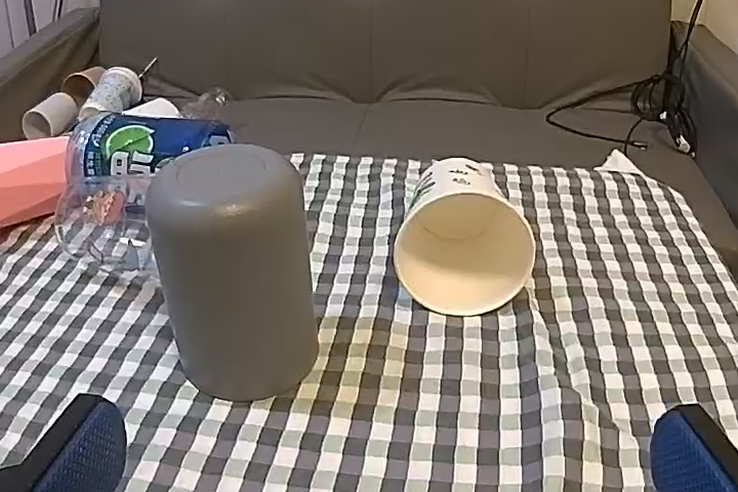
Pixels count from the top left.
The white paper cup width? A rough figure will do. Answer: 7 cm.
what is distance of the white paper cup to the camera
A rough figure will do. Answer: 32 cm.
